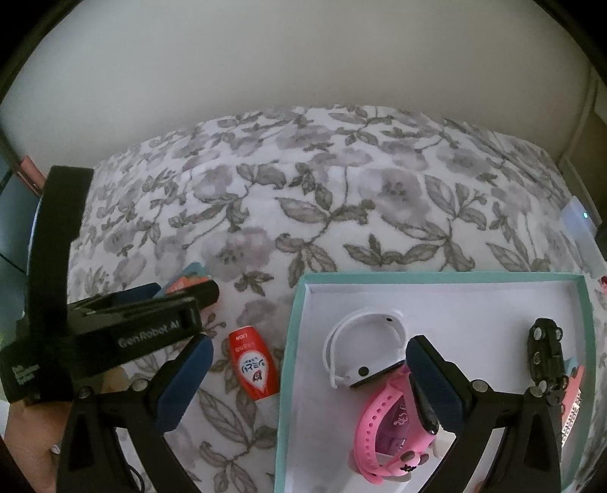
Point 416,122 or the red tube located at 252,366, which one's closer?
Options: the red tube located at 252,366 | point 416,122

the red tube located at 252,366

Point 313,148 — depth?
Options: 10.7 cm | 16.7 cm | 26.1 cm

26.1 cm

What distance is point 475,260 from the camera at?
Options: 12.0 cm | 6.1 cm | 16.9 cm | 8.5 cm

16.9 cm

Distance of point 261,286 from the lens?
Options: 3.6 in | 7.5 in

7.5 in

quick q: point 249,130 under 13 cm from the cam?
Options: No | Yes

No

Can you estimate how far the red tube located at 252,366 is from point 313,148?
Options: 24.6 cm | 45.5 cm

24.6 cm

